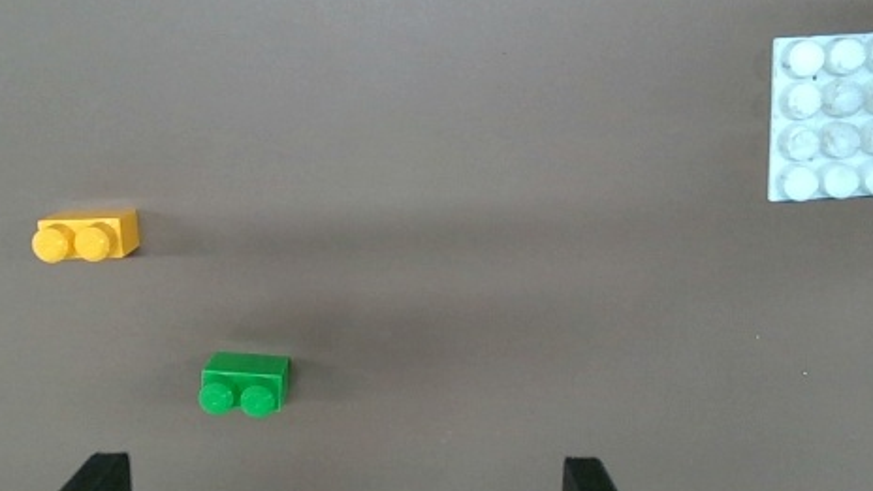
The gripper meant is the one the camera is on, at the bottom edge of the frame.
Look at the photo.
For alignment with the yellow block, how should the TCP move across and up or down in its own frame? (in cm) Left 21.4 cm, up 0.0 cm
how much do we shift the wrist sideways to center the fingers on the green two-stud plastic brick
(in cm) Left 11.4 cm
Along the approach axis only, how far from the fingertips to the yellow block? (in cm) Approximately 37.2 cm
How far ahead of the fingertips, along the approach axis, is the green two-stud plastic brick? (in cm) Approximately 39.3 cm
